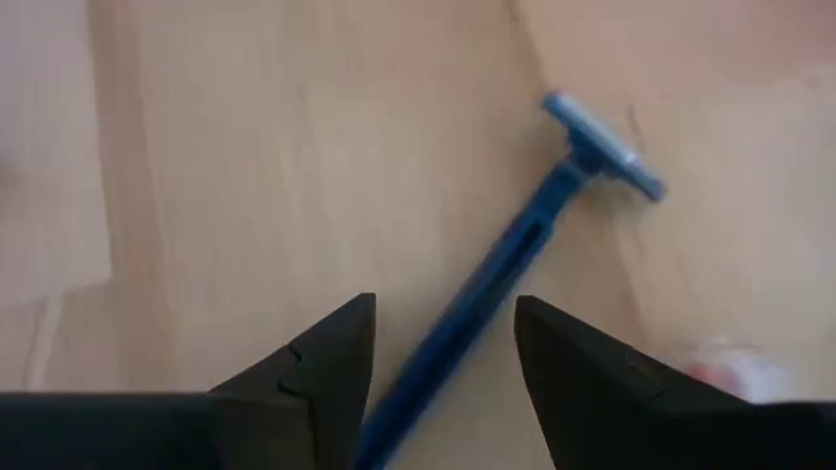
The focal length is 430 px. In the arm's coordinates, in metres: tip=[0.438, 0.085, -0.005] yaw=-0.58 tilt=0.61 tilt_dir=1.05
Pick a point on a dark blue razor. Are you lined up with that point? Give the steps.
Dark blue razor: at (523, 248)
Where the gripper would land if lowered vertically: (453, 312)
Gap right in the picture ≈ 0.021 m
Gap up in the picture ≈ 0.019 m
Picture right, in the arm's axes = (cos(yaw), sin(yaw)) = (cos(-0.58), sin(-0.58)) = (0.836, -0.548)
Picture up, in the arm's axes = (-sin(yaw), cos(yaw)) = (0.548, 0.836)
Move = gap right × picture right + gap up × picture up = 0.021 × (0.836, -0.548) + 0.019 × (0.548, 0.836) = (0.028, 0.004) m
Target = tip + move = (0.438, 0.085) + (0.028, 0.004) = (0.466, 0.089) m
Length of the move = √(0.028² + 0.004²) = 0.028 m
Lined up (within 0.02 m)? 0.028 ≥ 0.02, so no
